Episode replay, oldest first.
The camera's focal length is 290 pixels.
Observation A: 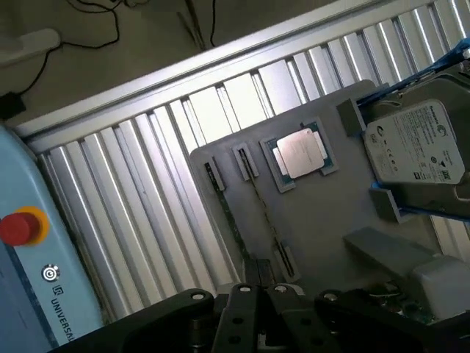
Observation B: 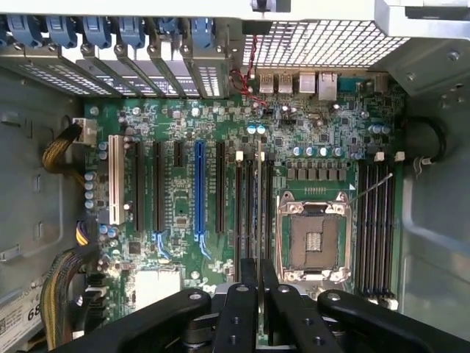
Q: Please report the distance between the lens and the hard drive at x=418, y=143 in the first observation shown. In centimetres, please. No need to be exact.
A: 21 centimetres.
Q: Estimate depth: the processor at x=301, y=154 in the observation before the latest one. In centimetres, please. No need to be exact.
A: 29 centimetres.
